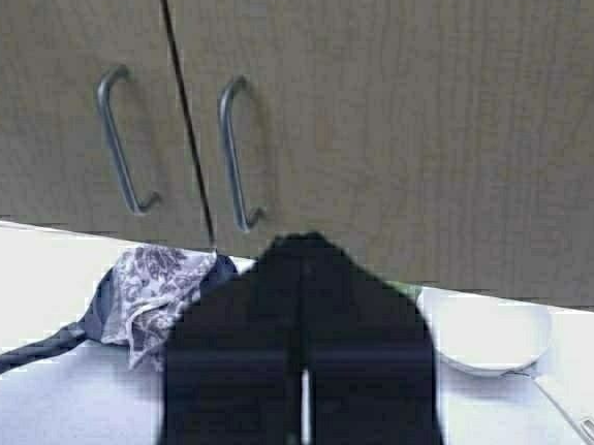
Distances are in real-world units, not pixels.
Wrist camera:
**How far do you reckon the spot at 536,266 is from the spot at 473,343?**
approximately 41.5 cm

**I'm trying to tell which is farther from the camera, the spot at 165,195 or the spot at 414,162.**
the spot at 165,195

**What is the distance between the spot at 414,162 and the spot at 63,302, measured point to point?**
approximately 65.5 cm

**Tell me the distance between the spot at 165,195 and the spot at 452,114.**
approximately 19.6 cm

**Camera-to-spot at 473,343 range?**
approximately 77.7 cm

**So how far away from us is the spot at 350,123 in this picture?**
approximately 35.5 cm

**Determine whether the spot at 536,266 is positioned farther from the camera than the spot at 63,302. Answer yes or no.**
no

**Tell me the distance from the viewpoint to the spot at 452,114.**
approximately 33.2 cm

